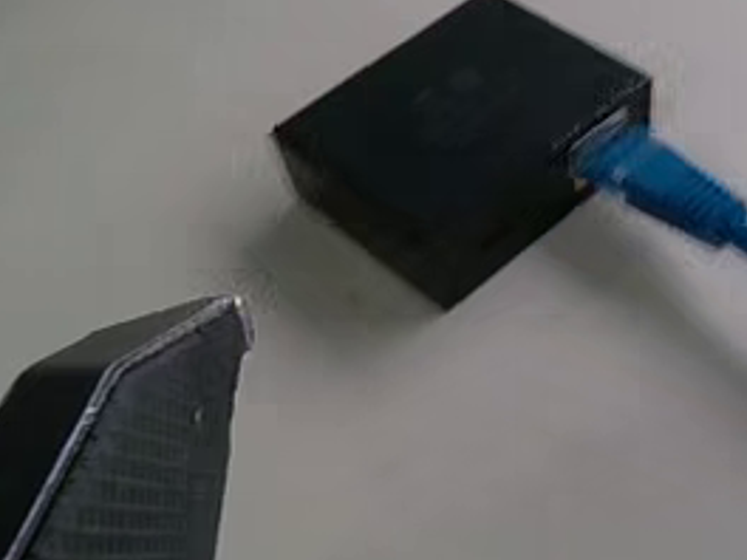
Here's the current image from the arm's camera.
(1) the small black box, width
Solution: about 57 mm
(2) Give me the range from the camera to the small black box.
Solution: about 202 mm
